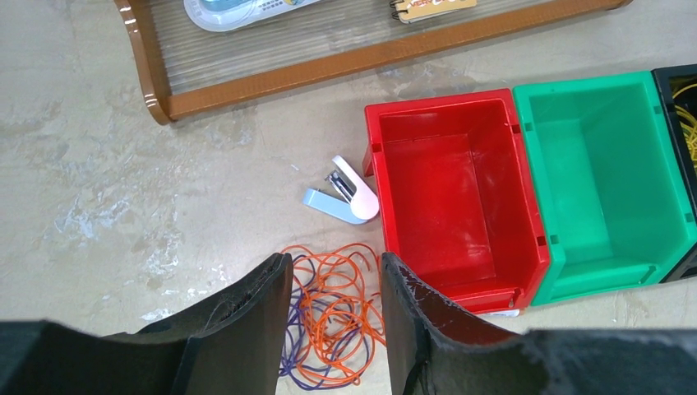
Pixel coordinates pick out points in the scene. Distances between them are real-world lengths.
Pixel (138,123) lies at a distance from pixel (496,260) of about 36.7cm.
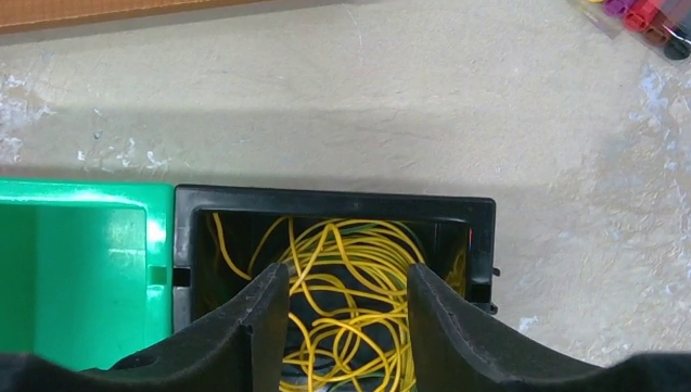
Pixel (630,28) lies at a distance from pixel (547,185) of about 9.1cm.
